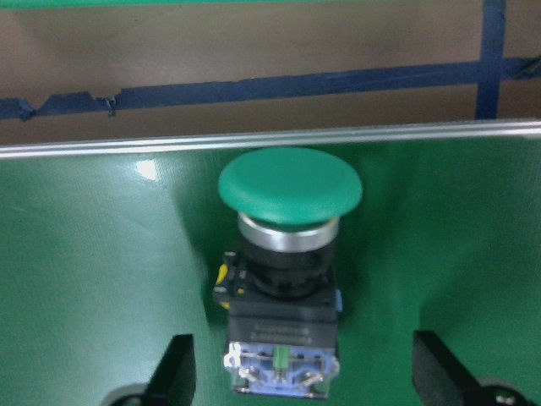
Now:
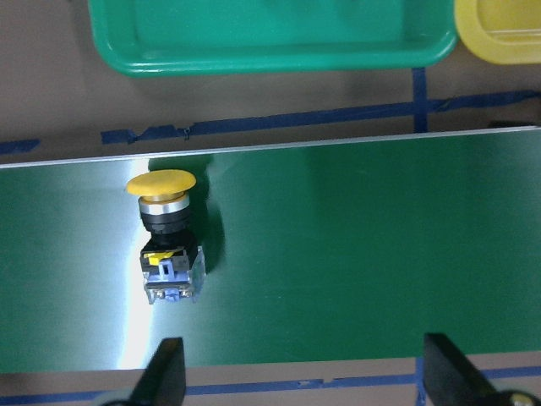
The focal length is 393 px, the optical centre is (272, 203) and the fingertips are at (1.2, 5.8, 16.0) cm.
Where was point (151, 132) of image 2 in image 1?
[55, 103]
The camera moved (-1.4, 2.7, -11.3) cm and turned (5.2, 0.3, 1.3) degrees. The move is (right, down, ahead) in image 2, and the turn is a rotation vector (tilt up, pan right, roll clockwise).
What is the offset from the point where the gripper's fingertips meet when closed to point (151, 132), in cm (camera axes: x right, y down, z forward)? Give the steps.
In image 1: (55, 103)
Lens distortion: small
With the camera's turn undone = (55, 103) rotated by (-5.2, -0.3, -1.3) degrees = (54, 145)
Parallax in x = 54 - 151 = -97 px
Pixels from centre = 54 - 272 = -218 px
Depth = (focal length * move right - pixels from centre * move ahead) / parallax = (393 * (-1.4) - (-218) * (-11.3)) / (-97) = (-550.2 - 2463.4) / (-97) = -3013.6 / (-97) = 31.1 cm
Right of the camera = (x - centre x) * depth / focal length = (151 - 272) * 31.1 / 393 = -9.6 cm
Down from the camera = (y - centre y) * depth / focal length = (132 - 203) * 31.1 / 393 = -5.6 cm
From the fingertips = (right, down, depth) - fingertips = (-9.6, -5.6, 31.1) - (1.2, 5.8, 16.0) = (-10.8, -11.4, 15.1) cm
Between the fingers? no
